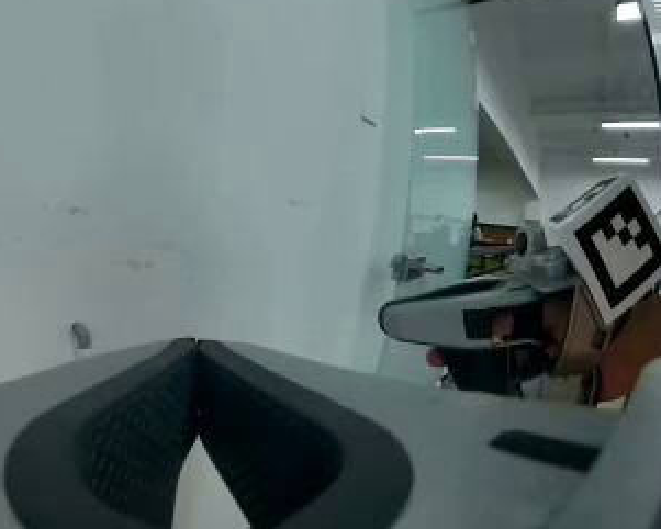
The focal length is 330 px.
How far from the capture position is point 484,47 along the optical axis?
99.18 inches

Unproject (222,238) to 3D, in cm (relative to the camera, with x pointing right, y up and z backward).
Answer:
(-20.4, 4.7, -62.6)

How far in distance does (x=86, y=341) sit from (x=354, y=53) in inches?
38.89

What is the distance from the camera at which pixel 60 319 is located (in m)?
0.41

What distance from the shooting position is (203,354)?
100mm

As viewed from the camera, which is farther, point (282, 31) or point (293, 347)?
point (293, 347)

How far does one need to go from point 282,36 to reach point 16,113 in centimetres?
59.2

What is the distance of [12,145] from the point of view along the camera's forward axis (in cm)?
28.5

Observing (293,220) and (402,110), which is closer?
(293,220)

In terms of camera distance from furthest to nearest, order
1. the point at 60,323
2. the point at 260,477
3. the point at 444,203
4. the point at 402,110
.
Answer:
the point at 444,203 > the point at 402,110 > the point at 60,323 > the point at 260,477

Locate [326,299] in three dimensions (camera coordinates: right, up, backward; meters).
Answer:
(-0.011, -0.096, -0.955)

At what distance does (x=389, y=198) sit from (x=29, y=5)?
1104mm

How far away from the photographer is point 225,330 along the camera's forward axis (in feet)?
2.25

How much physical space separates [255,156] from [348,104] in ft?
1.25

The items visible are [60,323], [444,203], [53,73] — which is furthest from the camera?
[444,203]

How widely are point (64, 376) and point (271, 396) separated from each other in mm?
54

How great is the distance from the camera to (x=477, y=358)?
0.26 meters

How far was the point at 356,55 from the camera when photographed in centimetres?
89.0

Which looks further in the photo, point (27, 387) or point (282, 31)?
point (282, 31)

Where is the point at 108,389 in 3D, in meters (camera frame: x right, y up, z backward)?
(-0.051, -0.035, -0.071)

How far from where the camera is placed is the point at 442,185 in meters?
1.29

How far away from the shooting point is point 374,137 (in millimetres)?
1017

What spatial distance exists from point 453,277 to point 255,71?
1246 millimetres
